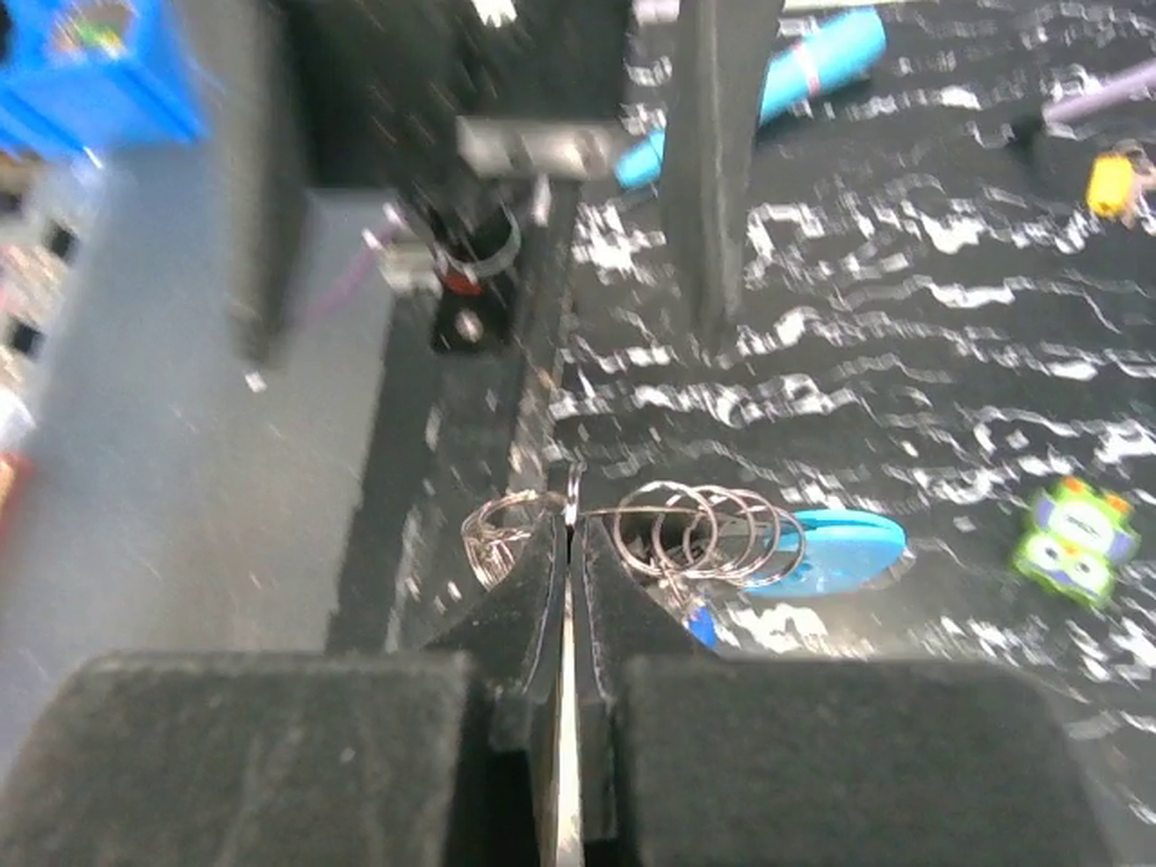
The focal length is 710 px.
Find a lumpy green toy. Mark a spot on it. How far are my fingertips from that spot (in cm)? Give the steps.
Where the fingertips would meet: at (571, 535), depth ≈ 14.9 cm
Lumpy green toy: at (1077, 540), depth ≈ 42.9 cm
Forward = object depth - fingertip depth = 42.9 - 14.9 = 28.0 cm
Right of the fingertips ≈ 30.6 cm
Down from the fingertips ≈ 4.2 cm
Distance = √(forward² + right² + down²) = √(28.0² + 30.6² + 4.2²) = 41.7 cm
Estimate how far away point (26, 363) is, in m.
0.689
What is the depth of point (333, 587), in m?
0.543
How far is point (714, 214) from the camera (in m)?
0.142
